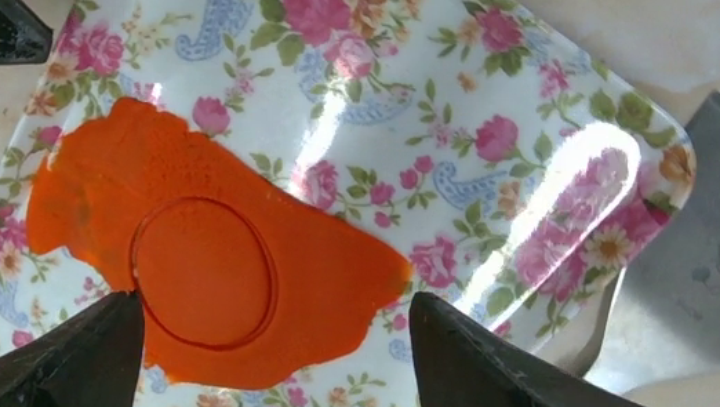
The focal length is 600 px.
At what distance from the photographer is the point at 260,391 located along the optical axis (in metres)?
0.26

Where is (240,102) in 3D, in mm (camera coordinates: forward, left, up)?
(229, 47, 39)

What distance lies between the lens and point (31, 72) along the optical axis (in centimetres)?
24.5

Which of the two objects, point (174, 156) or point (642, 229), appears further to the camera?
point (174, 156)

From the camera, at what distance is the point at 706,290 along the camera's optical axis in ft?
0.71

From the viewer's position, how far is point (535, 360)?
101 mm

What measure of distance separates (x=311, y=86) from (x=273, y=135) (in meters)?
0.02

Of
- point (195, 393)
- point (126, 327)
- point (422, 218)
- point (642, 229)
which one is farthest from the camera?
point (195, 393)

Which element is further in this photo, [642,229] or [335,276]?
[335,276]

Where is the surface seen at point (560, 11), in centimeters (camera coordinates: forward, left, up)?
(20.7, -6.5, 6.3)

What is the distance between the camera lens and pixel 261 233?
236 millimetres

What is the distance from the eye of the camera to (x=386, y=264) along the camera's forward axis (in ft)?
0.76

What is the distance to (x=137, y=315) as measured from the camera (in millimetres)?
135

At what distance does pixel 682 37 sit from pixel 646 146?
0.04 metres

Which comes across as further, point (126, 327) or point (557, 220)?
point (557, 220)

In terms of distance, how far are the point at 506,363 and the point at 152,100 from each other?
0.19 m

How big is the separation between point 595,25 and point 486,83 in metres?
0.04

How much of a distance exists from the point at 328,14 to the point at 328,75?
21mm

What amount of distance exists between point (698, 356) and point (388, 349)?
0.356 feet

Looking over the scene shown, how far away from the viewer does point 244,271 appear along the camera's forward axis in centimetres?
24.0

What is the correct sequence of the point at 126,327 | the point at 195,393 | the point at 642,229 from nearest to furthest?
the point at 126,327 → the point at 642,229 → the point at 195,393

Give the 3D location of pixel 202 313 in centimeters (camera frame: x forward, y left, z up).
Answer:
(24.9, 6.8, -4.7)

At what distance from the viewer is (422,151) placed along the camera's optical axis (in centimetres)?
22.2
